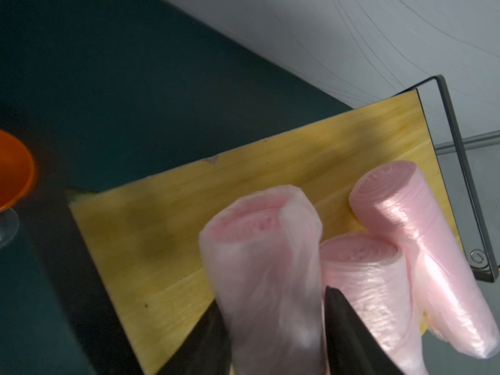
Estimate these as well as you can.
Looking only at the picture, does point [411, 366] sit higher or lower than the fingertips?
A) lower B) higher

A

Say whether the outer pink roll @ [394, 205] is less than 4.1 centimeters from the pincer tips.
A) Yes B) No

B

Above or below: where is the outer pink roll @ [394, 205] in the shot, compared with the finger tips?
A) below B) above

B

